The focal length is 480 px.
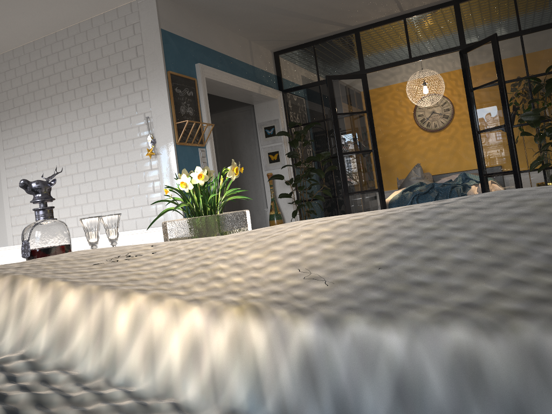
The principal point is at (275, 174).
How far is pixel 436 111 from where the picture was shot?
889cm

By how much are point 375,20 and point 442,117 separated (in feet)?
9.83

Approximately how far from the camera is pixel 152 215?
4959mm

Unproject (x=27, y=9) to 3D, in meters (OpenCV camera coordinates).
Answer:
(-2.57, -1.70, 4.92)

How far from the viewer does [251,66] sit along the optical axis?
668 centimetres

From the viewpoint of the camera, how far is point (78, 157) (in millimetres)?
5402

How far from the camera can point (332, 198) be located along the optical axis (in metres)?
7.05

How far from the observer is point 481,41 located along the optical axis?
589 cm

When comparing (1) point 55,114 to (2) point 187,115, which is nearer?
(2) point 187,115

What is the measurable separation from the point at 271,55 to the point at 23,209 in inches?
160

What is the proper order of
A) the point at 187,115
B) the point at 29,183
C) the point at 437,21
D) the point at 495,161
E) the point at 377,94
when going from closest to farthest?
the point at 29,183, the point at 187,115, the point at 495,161, the point at 437,21, the point at 377,94

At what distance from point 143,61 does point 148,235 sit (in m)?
1.82

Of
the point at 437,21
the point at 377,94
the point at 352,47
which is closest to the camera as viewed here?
the point at 437,21

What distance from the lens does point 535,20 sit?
19.3 feet

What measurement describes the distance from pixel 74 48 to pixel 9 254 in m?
2.72

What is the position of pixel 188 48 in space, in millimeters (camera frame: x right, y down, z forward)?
(-979, -1411, 5332)

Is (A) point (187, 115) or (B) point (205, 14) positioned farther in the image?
(B) point (205, 14)

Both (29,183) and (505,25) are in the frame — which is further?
(505,25)

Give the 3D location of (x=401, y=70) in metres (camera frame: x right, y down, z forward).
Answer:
(2.43, -2.00, 9.20)

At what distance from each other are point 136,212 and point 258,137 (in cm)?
282

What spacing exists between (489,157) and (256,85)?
10.5 feet

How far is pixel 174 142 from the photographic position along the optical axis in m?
4.83

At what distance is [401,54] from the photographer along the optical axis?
6.60m
